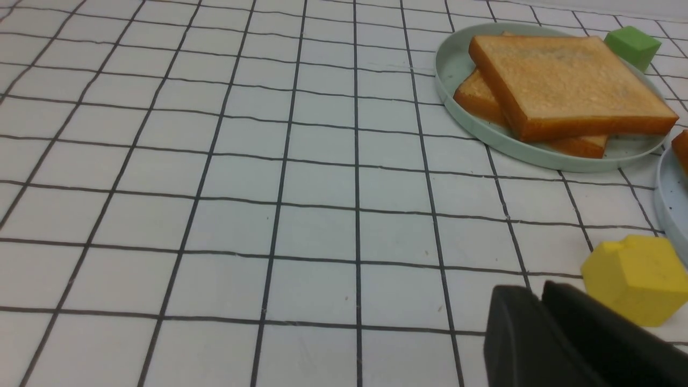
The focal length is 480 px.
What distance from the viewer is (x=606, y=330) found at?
0.096 m

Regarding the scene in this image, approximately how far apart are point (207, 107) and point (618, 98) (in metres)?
0.290

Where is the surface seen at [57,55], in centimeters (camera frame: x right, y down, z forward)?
(-21.5, -10.7, 36.1)

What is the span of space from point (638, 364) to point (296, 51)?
0.365 m

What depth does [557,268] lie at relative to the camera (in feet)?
0.918

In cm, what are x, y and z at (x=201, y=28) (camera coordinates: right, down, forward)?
(-12.3, -14.4, 41.2)

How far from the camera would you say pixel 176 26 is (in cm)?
40.9

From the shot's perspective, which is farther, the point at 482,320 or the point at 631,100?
the point at 631,100

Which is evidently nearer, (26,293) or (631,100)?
(26,293)

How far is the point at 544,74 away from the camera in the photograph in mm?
357

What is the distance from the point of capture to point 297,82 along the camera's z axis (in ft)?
1.235

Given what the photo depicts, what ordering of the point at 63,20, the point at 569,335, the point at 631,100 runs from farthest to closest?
the point at 63,20 > the point at 631,100 > the point at 569,335

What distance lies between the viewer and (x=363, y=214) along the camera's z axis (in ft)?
0.954

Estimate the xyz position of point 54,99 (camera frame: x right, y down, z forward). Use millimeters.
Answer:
(-197, -68, 329)

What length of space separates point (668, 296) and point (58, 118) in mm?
366

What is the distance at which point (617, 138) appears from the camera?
1.187 feet

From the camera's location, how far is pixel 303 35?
1.396 ft

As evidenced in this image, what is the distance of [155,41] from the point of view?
0.390 meters

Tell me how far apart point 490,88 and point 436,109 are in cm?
4.2

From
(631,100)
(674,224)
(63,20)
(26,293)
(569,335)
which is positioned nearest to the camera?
(569,335)

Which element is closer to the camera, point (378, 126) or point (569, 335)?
point (569, 335)

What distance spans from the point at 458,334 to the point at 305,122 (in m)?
0.179

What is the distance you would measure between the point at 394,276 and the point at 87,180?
7.31 inches
